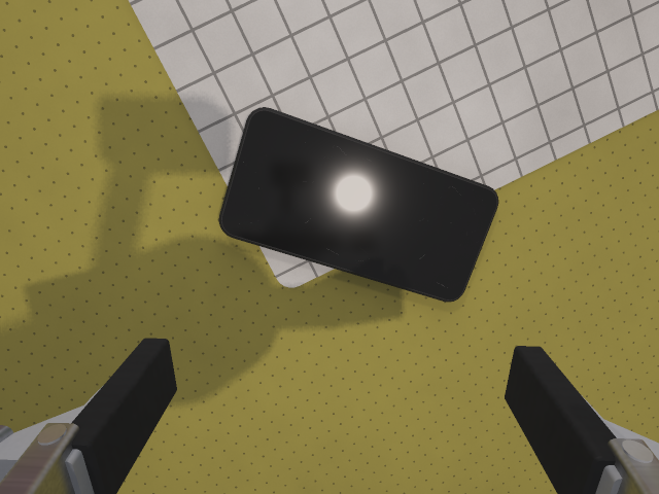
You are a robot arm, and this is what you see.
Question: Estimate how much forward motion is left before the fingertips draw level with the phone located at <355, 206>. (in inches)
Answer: That'd be 4 in.

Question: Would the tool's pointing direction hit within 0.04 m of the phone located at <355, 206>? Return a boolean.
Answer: True

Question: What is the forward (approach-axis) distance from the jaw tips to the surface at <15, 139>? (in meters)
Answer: About 0.11 m, forward only.

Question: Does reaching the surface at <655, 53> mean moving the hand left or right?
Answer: My answer: right.

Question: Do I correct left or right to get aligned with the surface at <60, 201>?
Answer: Left!

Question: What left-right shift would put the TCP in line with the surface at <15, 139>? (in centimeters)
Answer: 17 cm left to line up with the surface at <15, 139>.

